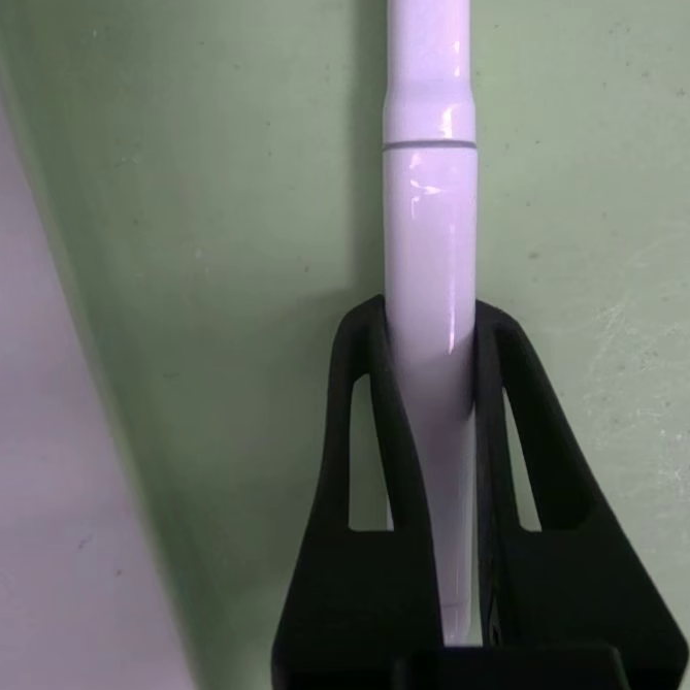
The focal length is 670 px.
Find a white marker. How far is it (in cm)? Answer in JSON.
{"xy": [428, 201], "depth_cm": 10.7}
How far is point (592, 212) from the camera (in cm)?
12.3
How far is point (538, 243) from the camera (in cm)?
12.4
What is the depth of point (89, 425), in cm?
13.0
